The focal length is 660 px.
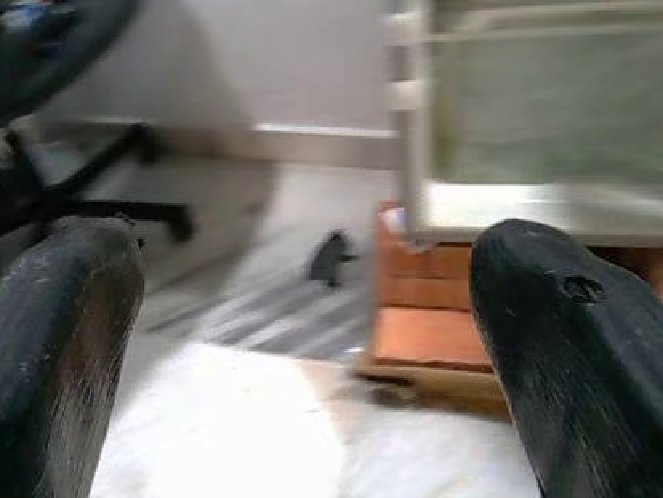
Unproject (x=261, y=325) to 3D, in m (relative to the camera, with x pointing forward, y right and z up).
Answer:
(1.060, -0.116, -0.125)

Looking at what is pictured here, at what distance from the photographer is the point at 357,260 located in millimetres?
1141

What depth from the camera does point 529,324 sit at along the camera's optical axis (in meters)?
0.084

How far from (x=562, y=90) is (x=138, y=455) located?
0.751 m

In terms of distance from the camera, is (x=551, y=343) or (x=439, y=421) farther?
(x=439, y=421)

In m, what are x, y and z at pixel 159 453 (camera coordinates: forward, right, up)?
(0.910, -0.245, -0.291)

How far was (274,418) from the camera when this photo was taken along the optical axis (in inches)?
36.85

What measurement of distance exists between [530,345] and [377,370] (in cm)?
84.8

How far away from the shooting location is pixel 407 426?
912 millimetres

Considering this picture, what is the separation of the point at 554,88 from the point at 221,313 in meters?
0.615

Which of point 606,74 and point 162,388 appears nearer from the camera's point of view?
point 606,74

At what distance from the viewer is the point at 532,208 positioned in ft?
2.830

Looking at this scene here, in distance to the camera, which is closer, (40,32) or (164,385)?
(40,32)

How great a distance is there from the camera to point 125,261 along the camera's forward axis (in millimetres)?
89

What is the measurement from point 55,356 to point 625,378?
0.183 ft

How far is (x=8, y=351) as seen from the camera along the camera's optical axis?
6.0cm

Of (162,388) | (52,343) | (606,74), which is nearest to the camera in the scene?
(52,343)

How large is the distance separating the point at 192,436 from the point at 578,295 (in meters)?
0.917

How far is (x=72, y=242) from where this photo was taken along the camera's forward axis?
7.8cm

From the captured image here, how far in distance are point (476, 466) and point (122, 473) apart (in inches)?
18.81

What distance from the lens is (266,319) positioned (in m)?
1.067

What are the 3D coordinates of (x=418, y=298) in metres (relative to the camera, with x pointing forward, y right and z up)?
(0.967, 0.125, -0.072)

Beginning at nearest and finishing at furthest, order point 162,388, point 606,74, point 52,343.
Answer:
1. point 52,343
2. point 606,74
3. point 162,388
